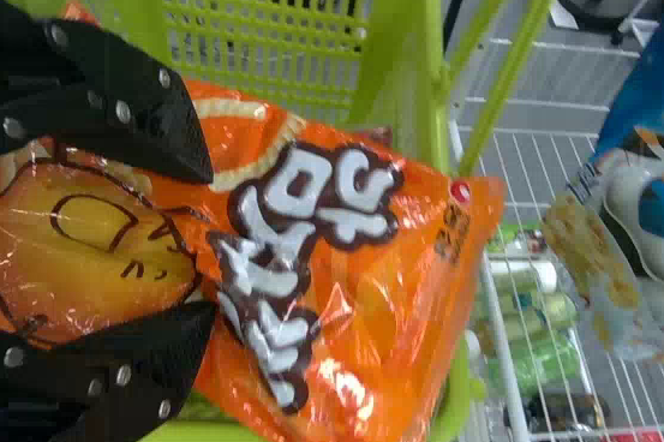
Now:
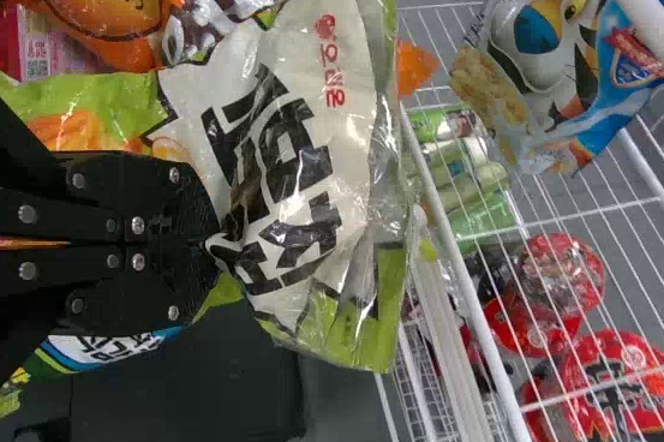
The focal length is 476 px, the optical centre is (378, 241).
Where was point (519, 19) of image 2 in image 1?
[646, 192]
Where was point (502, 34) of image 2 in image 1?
[621, 202]
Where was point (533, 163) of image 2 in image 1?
[632, 351]
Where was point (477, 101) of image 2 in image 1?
[572, 260]
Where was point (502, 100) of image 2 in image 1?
[608, 275]
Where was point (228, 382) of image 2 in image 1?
out of view
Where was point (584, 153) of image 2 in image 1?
out of view
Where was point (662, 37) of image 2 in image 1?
out of view
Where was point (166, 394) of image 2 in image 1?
out of view
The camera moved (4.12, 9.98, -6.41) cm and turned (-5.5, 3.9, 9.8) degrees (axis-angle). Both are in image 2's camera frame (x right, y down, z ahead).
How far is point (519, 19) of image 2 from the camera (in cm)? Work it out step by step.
Same point in image 1: (646, 192)
Lens distortion: small
Without the rotation = (646, 192) rotated by (5.5, -3.9, -9.8) degrees = (594, 106)
Parallax in y = 106 - 19 = 87 px
Pixels from centre = 106 - 241 = -135 px
Depth = (focal length * move down - pixels from centre * move ahead) / parallax = (476 * 9.98 - (-135) * (-6.41)) / 87 = (4750.48 - 865.35) / 87 = 3885.13 / 87 = 44.7 cm
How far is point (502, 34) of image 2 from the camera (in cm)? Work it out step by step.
Same point in image 1: (621, 202)
Lens distortion: small
Without the rotation = (621, 202) rotated by (5.5, -3.9, -9.8) degrees = (571, 120)
Parallax in y = 120 - 34 = 86 px
Pixels from centre = 120 - 241 = -121 px
Depth = (focal length * move down - pixels from centre * move ahead) / parallax = (476 * 9.98 - (-121) * (-6.41)) / 86 = (4750.48 - 775.61) / 86 = 3974.87 / 86 = 46.2 cm
